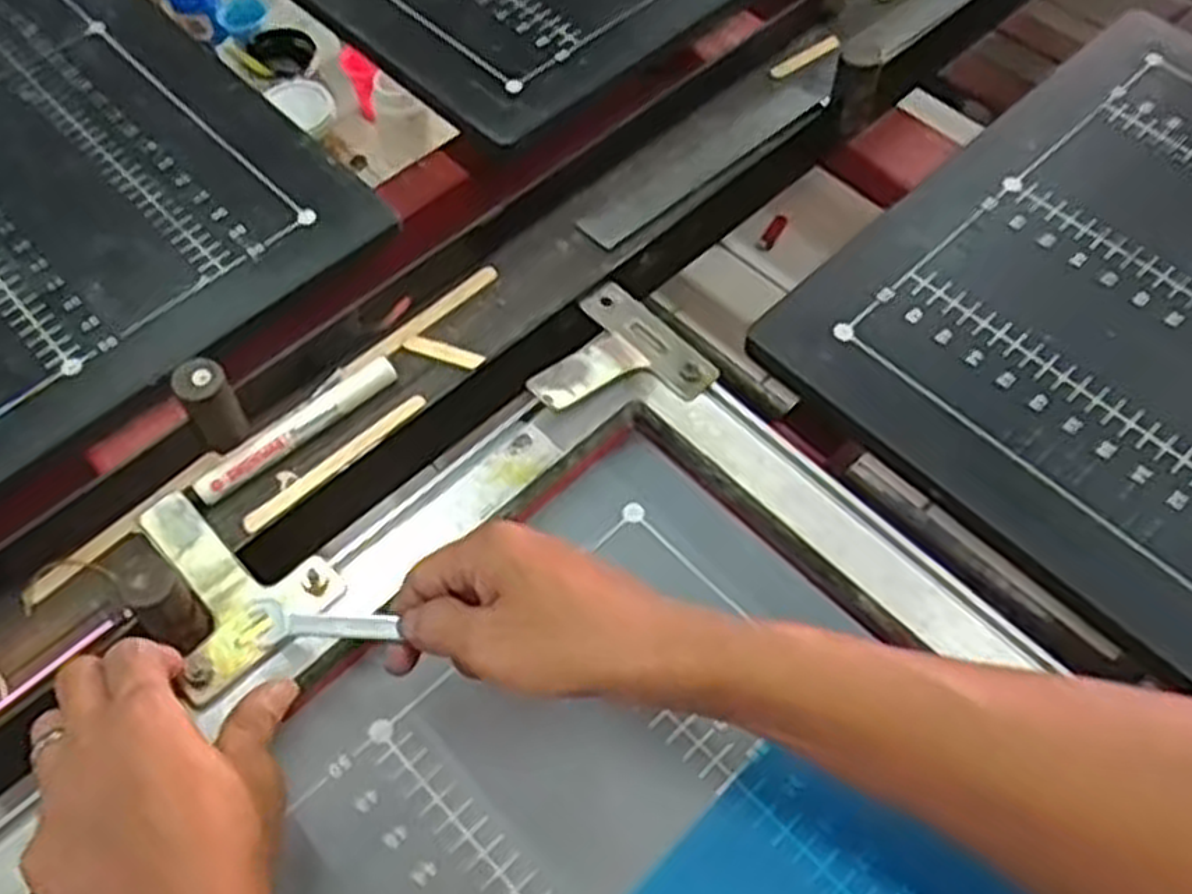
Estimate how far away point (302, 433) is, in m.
0.528
